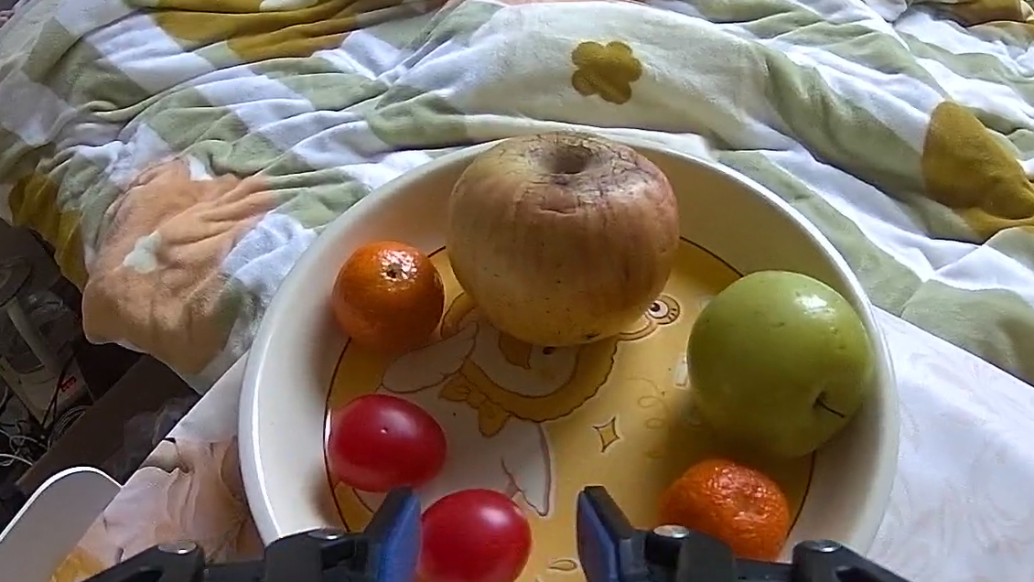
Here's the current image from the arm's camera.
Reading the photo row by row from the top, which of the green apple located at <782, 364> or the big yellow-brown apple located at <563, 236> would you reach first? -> The big yellow-brown apple
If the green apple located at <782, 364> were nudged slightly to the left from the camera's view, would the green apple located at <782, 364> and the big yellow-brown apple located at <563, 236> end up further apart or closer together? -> Closer together
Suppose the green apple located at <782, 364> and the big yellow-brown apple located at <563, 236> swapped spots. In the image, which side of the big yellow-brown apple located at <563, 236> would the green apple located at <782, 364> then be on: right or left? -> Left
